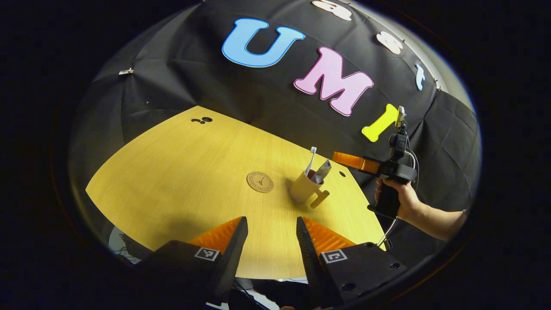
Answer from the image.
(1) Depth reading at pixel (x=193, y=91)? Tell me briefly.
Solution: The distance between the lens and pixel (x=193, y=91) is 533 millimeters.
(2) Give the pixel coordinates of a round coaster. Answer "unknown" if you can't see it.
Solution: (x=260, y=181)
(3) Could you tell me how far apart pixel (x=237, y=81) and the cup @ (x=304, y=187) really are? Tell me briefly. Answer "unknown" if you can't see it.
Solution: The distance of pixel (x=237, y=81) from the cup @ (x=304, y=187) is about 589 millimeters.
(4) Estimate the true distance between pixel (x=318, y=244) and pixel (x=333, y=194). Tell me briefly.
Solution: A straight line from pixel (x=318, y=244) to pixel (x=333, y=194) would be 527 millimeters long.
